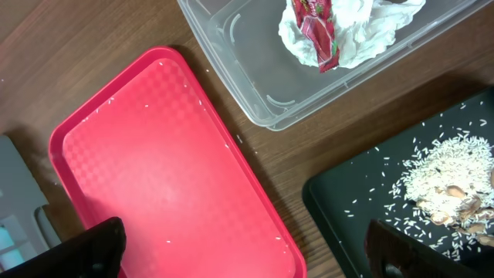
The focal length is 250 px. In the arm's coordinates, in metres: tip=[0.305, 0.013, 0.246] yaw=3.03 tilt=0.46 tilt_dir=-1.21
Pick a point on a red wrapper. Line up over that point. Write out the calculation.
Red wrapper: pixel (312, 18)
Spot straight below the gripper: (287, 159)
Gap right in the picture: about 0.032 m
Gap up in the picture: about 0.172 m
Picture right, in the arm's axes = (cos(yaw), sin(yaw)) = (cos(3.03), sin(3.03)) = (-0.994, 0.111)
Picture up, in the arm's axes = (-sin(yaw), cos(yaw)) = (-0.111, -0.994)
Move = gap right * picture right + gap up * picture up = 0.032 * (-0.994, 0.111) + 0.172 * (-0.111, -0.994) = (-0.051, -0.167) m
Target = tip + move = (0.305, 0.013) + (-0.051, -0.167) = (0.254, -0.154) m
Length of the move = sqrt((-0.051)^2 + (-0.167)^2) = 0.175 m
Lined up before the move (within 0.02 m)? 0.175 >= 0.02, so no
